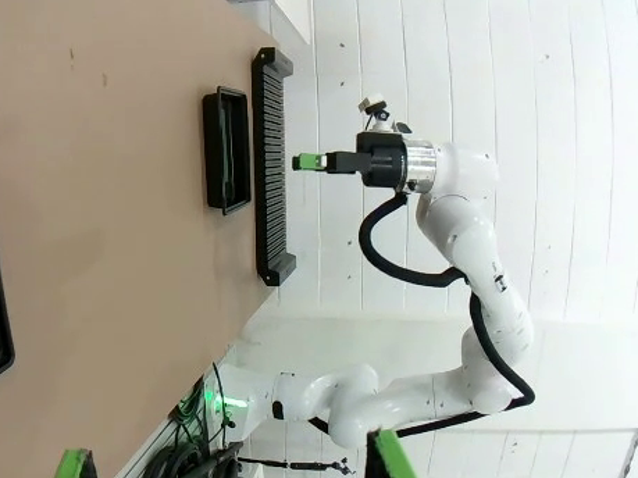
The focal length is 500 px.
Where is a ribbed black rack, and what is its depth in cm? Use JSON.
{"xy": [270, 67], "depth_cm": 92.3}
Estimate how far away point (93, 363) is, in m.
0.462
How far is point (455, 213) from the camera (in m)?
0.709
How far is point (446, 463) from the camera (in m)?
2.230
